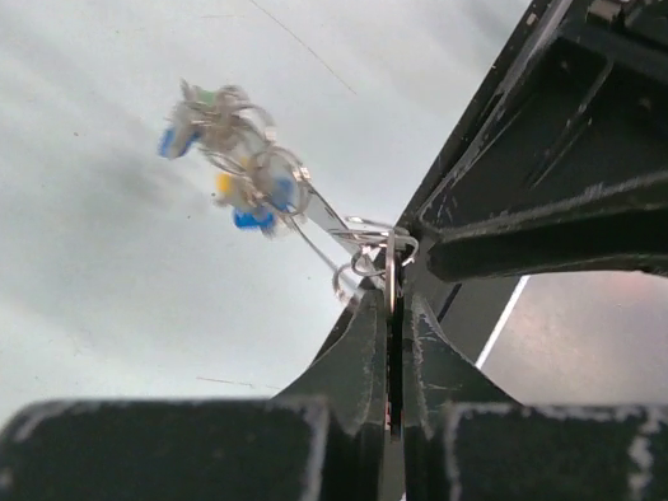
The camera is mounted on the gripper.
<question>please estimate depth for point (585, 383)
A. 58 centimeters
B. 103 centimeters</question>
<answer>A</answer>
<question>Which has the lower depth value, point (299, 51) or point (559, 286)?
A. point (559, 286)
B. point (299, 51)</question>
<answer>B</answer>
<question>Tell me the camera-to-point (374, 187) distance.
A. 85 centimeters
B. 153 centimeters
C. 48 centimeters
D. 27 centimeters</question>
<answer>C</answer>
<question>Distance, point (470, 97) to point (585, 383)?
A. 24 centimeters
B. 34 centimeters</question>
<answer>B</answer>
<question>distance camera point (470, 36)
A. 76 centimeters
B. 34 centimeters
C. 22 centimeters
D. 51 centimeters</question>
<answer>D</answer>
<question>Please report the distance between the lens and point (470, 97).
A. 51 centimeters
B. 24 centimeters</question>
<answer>A</answer>
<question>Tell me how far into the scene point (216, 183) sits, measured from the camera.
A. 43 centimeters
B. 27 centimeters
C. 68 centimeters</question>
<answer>A</answer>
